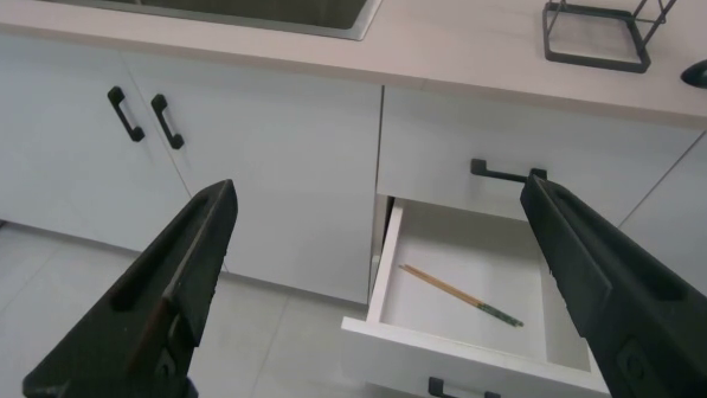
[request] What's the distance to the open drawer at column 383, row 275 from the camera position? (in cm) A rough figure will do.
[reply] 62 centimetres.
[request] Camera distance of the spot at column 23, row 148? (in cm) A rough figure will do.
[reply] 83 centimetres.
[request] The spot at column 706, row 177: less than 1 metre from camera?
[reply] Yes.
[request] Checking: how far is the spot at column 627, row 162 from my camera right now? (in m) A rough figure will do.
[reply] 0.52 metres.
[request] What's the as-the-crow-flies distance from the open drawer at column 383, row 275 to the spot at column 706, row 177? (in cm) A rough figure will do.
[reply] 45 centimetres.
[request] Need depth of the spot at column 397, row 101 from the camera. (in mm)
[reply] 526 millimetres.
